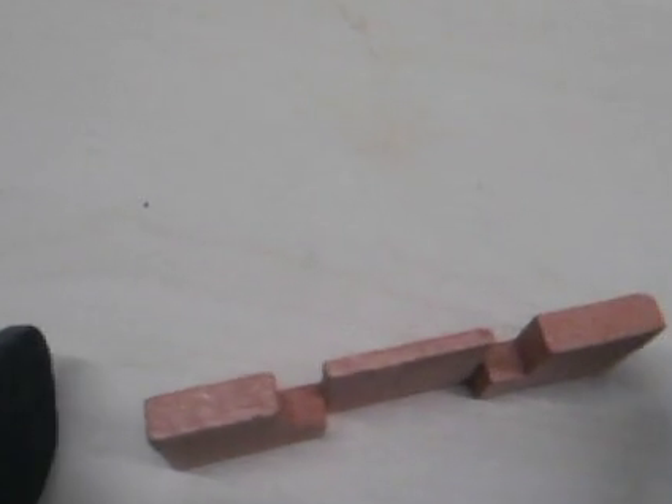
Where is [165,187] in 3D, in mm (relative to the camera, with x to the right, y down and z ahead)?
(-33, -12, 149)

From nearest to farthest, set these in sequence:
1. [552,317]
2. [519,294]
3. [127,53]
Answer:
[552,317] < [519,294] < [127,53]

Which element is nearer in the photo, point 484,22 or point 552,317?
point 552,317

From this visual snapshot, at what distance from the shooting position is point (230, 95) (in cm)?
15.9

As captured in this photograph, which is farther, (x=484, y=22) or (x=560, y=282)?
(x=484, y=22)

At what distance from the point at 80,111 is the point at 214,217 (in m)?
0.037

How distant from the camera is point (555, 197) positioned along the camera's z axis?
5.93 inches

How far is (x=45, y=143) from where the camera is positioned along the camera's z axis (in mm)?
152

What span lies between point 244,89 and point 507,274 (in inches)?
2.56

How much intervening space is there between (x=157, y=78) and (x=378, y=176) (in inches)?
2.00

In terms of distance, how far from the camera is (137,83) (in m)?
0.159

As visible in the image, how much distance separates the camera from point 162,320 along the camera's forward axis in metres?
0.137

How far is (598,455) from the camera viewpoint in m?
0.130

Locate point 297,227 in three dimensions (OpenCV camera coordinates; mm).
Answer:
(-7, -5, 146)

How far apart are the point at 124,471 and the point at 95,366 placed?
0.018m

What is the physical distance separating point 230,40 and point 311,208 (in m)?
0.045

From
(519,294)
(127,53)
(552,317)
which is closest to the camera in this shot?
(552,317)

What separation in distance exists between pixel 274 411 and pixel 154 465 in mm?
30

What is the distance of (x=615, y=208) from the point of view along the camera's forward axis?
150 millimetres

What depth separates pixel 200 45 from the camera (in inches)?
6.47

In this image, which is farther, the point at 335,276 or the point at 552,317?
the point at 335,276

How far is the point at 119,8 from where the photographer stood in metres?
0.168

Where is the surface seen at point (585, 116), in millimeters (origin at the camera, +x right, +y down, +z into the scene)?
(51, -28, 159)
